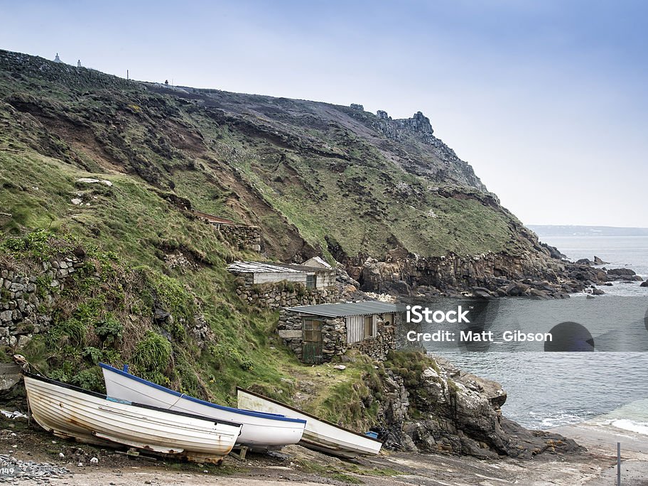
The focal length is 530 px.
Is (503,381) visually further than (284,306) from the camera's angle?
Yes

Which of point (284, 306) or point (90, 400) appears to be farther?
point (284, 306)

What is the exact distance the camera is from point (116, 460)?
9.04 meters

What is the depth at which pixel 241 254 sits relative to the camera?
25.3 meters

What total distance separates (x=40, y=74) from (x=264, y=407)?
7739 cm

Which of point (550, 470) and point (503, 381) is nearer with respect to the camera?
point (550, 470)

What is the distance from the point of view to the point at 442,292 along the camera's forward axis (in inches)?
3117

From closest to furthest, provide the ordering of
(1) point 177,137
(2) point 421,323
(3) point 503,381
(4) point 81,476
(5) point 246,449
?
(4) point 81,476 < (5) point 246,449 < (3) point 503,381 < (2) point 421,323 < (1) point 177,137

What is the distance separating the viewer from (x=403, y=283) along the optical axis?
2982 inches

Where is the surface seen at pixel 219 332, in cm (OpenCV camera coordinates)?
(-340, 292, 1729)

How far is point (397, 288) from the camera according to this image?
7511 cm

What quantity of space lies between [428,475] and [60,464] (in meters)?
9.91

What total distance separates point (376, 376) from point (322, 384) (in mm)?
2904

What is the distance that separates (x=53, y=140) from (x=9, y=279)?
2893 centimetres

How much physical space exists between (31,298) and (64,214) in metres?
8.15

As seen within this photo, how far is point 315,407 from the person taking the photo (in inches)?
622

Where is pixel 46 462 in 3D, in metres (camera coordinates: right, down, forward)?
(-4.34, 3.43, 8.33)

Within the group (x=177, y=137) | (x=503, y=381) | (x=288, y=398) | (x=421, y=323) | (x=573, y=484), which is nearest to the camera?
(x=288, y=398)

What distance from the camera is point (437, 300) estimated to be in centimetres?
7229

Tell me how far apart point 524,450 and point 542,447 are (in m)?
1.44

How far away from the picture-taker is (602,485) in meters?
19.5

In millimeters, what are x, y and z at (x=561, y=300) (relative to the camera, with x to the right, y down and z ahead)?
(32612, 7953, 72955)

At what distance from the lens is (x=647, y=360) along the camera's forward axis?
43.6 meters
